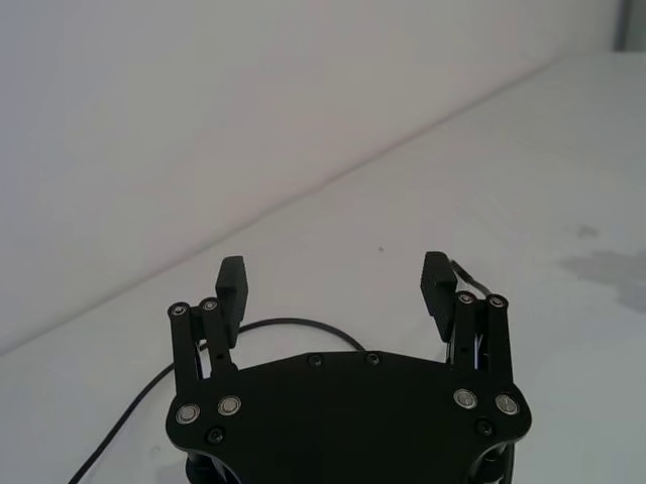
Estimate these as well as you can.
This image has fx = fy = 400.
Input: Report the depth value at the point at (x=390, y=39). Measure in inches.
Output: I'd say 20.5 inches.
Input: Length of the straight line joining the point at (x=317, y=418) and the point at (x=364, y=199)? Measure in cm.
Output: I'd say 41.4 centimeters.
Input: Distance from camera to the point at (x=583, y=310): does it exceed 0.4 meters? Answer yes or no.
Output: no
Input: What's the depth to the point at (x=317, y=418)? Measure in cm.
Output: The camera is 9.5 centimeters from the point at (x=317, y=418).
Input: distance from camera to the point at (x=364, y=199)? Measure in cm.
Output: I'd estimate 49.3 centimeters.
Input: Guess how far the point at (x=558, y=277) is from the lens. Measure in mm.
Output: Its depth is about 326 millimeters.
